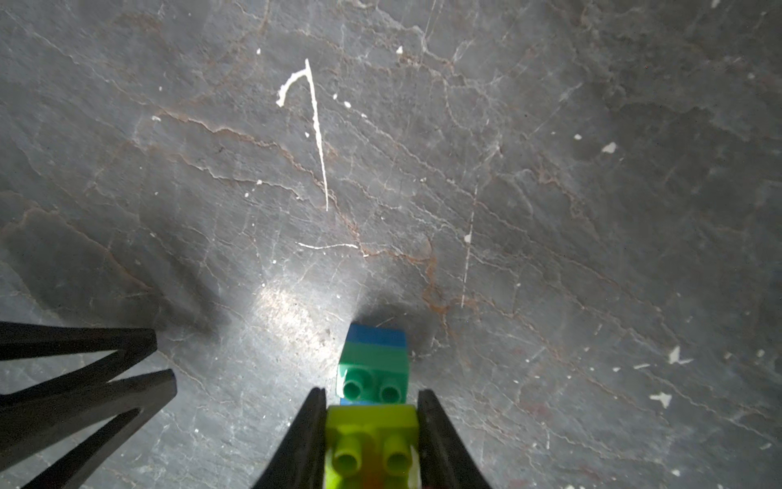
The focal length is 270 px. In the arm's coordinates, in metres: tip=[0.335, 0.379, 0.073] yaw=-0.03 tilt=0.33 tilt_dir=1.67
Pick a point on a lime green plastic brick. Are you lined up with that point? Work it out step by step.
Lime green plastic brick: pixel (372, 440)
Going straight down, the gripper lands at: (379, 401)
Gap right in the image ≈ -0.001 m
Gap up in the image ≈ 0.000 m
Image right, in the arm's axes = (cos(yaw), sin(yaw)) = (cos(-0.03), sin(-0.03)) = (1.000, -0.030)
Image up, in the arm's axes = (-sin(yaw), cos(yaw)) = (0.030, 1.000)
Move = gap right × image right + gap up × image up = -0.001 × (1.000, -0.030) + 0.000 × (0.030, 1.000) = (-0.001, 0.000) m
New position = tip + move = (0.335, 0.379) + (-0.001, 0.000) = (0.334, 0.379) m
Length of the move = √((-0.001)² + 0.000²) = 0.001 m
Lined up (within 0.02 m)? 0.001 < 0.02, so yes
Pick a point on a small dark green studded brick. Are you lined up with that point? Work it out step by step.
Small dark green studded brick: pixel (373, 372)
Going straight down, the gripper lands at: (379, 401)
Gap right in the image ≈ -0.003 m
Gap up in the image ≈ -0.003 m
Image right, in the arm's axes = (cos(yaw), sin(yaw)) = (cos(-0.03), sin(-0.03)) = (1.000, -0.030)
Image up, in the arm's axes = (-sin(yaw), cos(yaw)) = (0.030, 1.000)
Move = gap right × image right + gap up × image up = -0.003 × (1.000, -0.030) + (-0.003) × (0.030, 1.000) = (-0.003, -0.003) m
New position = tip + move = (0.335, 0.379) + (-0.003, -0.003) = (0.332, 0.376) m
Length of the move = √((-0.003)² + (-0.003)²) = 0.004 m
Lined up (within 0.02 m)? 0.004 < 0.02, so yes
